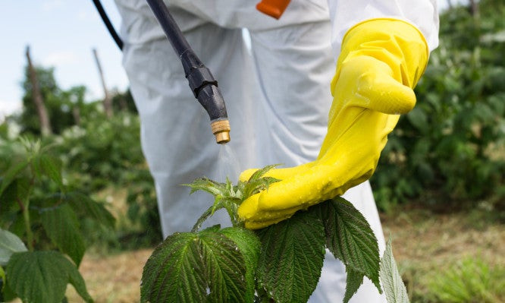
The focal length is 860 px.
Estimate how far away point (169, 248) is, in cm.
80.4
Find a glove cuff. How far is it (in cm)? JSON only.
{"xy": [388, 47], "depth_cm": 95.4}
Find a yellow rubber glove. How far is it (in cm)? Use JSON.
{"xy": [350, 120], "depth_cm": 93.4}
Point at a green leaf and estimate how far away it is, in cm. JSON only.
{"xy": [350, 238], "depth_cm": 85.3}
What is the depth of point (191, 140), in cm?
137.7
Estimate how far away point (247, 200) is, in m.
0.878
